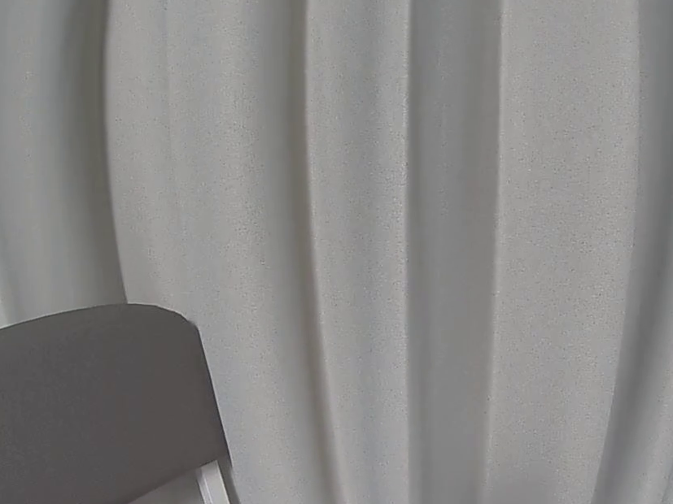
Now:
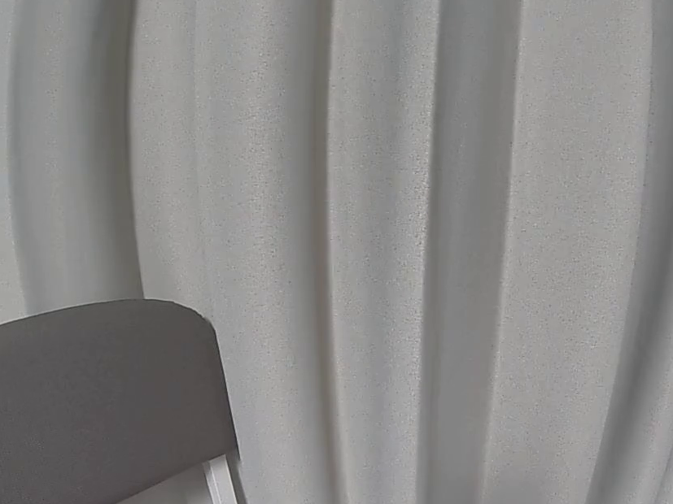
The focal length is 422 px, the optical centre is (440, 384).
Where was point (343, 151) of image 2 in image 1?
[324, 141]
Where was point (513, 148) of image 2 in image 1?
[502, 131]
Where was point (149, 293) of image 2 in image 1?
[131, 297]
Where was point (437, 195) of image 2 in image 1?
[421, 179]
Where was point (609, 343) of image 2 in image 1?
[610, 330]
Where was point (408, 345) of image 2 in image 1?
[398, 339]
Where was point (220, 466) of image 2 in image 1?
[211, 472]
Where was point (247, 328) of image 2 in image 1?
[232, 329]
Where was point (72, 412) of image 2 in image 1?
[57, 422]
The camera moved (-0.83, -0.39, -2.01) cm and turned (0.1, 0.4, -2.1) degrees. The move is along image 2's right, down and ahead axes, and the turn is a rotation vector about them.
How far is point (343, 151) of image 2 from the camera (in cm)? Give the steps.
In image 1: (324, 141)
Lens distortion: too large to triangulate
Depth by eye ≈ 37.6 cm
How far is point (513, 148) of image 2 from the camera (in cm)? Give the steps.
In image 1: (502, 131)
Lens distortion: too large to triangulate
Depth by eye ≈ 40.3 cm
